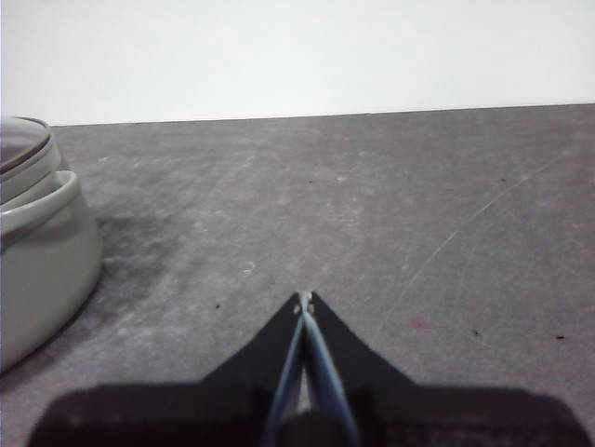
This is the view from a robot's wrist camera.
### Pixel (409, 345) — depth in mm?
The depth is 286 mm.

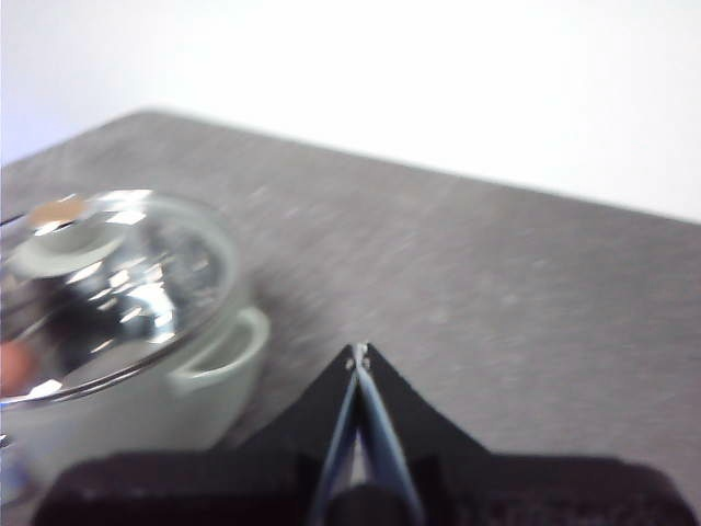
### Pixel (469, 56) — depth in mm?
The depth is 716 mm.

